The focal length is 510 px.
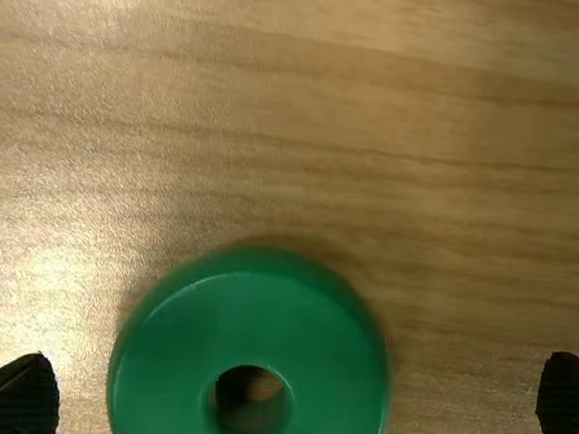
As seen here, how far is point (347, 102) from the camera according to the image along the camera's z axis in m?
0.11

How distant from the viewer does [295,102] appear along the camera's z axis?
11.2cm

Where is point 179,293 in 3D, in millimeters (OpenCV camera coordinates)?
(-21, 14, 96)

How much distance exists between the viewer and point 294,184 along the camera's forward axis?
0.11 metres

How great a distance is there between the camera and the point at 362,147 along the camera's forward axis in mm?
113

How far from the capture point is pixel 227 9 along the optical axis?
109 mm

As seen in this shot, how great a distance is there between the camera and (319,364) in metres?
0.10

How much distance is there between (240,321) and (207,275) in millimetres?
11

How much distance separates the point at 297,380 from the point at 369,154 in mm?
51

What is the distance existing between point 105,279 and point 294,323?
47mm

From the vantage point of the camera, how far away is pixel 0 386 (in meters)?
0.08

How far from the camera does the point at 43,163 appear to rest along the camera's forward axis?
11.2cm

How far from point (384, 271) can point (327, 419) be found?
0.114ft

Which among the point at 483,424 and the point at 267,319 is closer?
the point at 267,319

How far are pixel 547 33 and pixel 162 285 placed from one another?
10.1 cm

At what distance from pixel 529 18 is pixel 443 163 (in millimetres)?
38

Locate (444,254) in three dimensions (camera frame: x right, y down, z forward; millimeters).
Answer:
(36, 9, 116)

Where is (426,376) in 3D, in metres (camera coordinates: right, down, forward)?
(0.032, 0.037, 0.119)

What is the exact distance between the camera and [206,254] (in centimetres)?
11.5
